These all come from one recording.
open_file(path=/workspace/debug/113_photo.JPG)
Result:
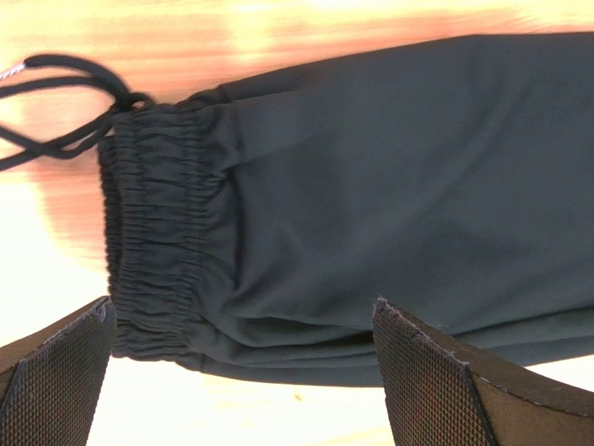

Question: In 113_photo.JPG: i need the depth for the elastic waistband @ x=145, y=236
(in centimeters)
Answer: The camera is 20.8 cm from the elastic waistband @ x=145, y=236.

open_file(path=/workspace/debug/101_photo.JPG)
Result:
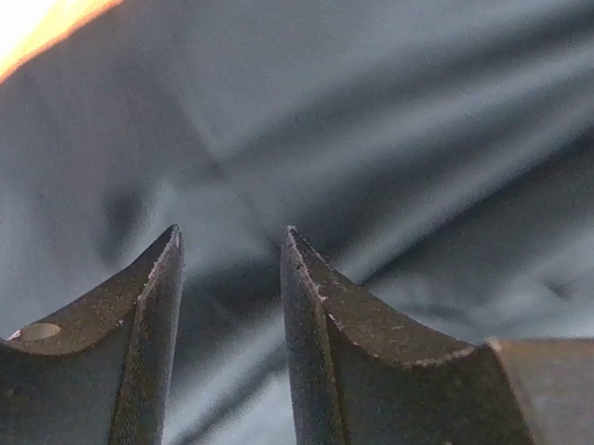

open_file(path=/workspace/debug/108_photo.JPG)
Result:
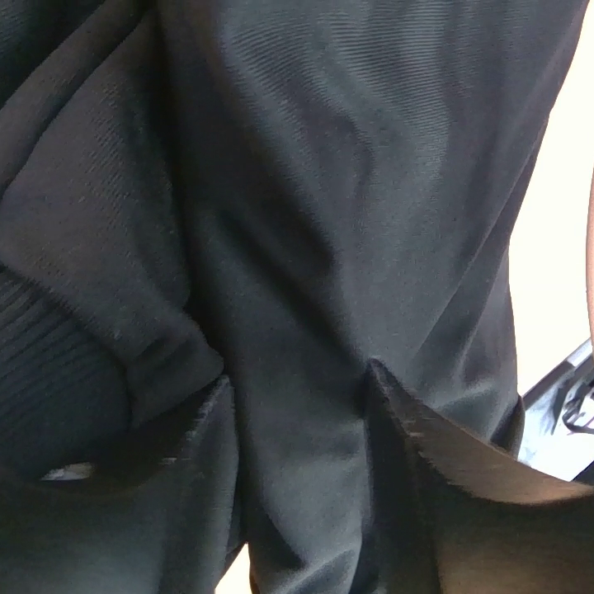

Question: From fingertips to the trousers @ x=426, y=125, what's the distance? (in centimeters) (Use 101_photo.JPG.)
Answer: About 8.6 cm straight-line.

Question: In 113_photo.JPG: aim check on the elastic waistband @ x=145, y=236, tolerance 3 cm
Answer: No.

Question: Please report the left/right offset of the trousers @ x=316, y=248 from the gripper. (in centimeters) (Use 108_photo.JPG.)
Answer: Roughly 0.3 cm to the right.

